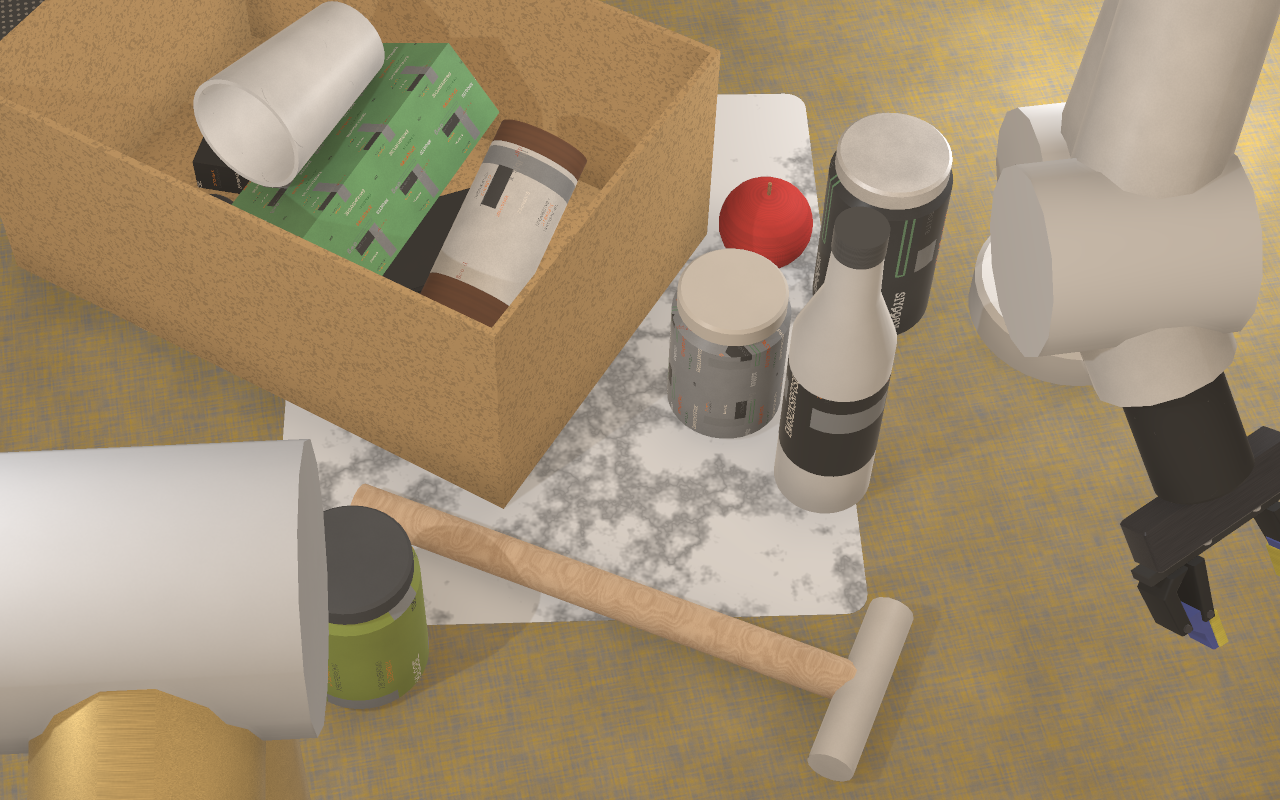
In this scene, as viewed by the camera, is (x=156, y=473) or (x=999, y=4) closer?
(x=156, y=473)

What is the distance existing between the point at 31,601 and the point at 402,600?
1.583 ft

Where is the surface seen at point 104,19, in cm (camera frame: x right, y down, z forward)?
(-34.6, -24.6, 134.2)

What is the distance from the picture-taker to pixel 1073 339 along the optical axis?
1013mm

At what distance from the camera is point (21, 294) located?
1365 mm

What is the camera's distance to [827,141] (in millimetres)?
1464

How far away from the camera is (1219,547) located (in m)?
1.268

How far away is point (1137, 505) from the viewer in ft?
4.216

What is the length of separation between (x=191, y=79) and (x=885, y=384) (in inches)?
22.59

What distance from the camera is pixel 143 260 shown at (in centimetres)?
128.2

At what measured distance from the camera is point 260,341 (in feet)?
4.196

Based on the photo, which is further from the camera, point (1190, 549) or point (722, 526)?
point (722, 526)

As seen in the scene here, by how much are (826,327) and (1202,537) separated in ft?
0.757

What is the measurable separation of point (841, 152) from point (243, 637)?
0.695 m

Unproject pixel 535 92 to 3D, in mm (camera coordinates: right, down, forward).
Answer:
(-70, -205, 1388)

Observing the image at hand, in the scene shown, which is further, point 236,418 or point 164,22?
point 164,22

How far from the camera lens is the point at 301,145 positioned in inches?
48.80
